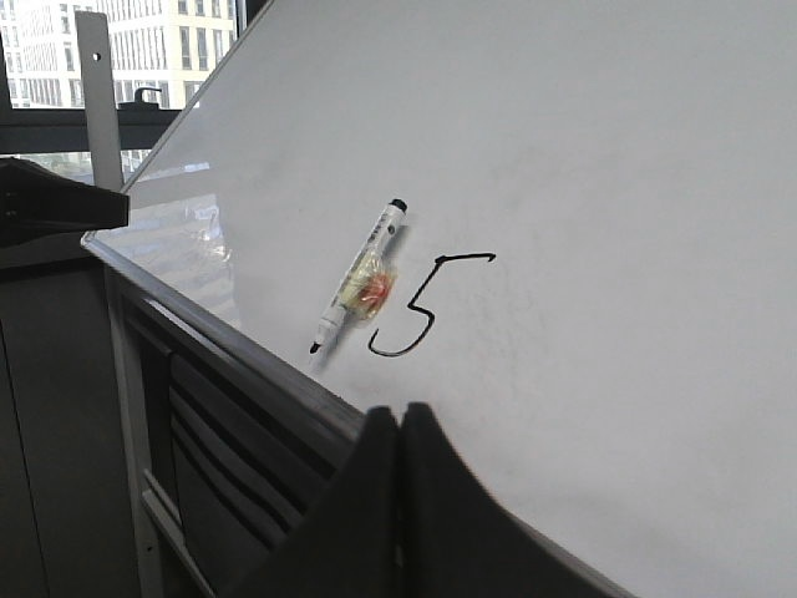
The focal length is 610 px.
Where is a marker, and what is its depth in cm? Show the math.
Location: (389, 223)
Edge pixels: (312, 352), (401, 201)
Apparent span = sqrt((401 - 312)^2 + (352 - 201)^2) = 175 px
True span ≈ 13.6 cm
Distance = focal length * true span / apparent span = 610 * 13.6 / 175 = 47.4 cm
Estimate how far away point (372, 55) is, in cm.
65.6
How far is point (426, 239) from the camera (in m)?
0.46
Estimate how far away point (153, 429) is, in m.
0.85
